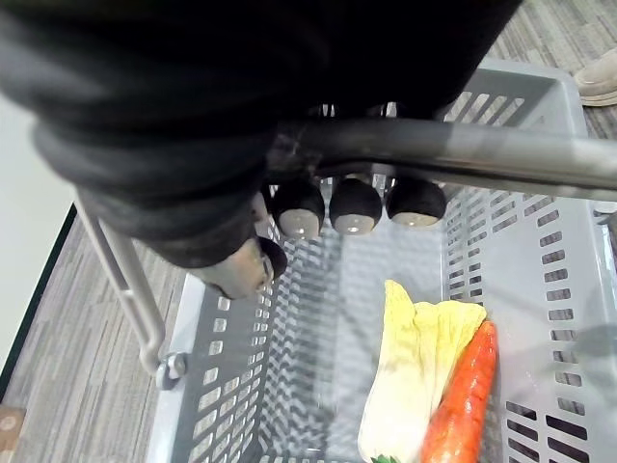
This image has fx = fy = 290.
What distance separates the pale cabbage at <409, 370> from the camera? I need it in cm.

Around 25.4cm

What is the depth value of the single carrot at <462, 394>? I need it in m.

Around 0.221m

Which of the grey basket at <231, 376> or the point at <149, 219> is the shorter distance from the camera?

The point at <149, 219>

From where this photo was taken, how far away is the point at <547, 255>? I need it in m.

Around 0.202m

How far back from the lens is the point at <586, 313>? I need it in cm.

Around 16.9cm

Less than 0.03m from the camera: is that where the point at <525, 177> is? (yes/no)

No

